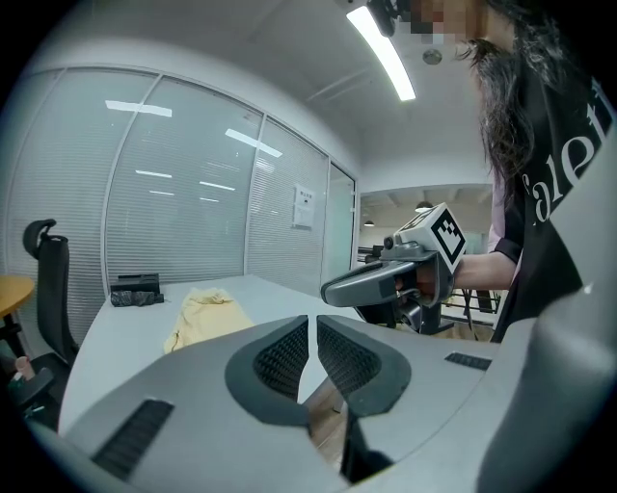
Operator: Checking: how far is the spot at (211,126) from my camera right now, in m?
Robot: approximately 0.86m
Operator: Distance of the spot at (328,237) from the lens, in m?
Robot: approximately 2.08m
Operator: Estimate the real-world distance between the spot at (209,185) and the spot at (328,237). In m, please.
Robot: approximately 1.58m
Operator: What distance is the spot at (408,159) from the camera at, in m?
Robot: approximately 2.04m
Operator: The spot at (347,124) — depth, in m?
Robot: approximately 2.31m
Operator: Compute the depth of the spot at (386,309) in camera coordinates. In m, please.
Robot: approximately 0.18m
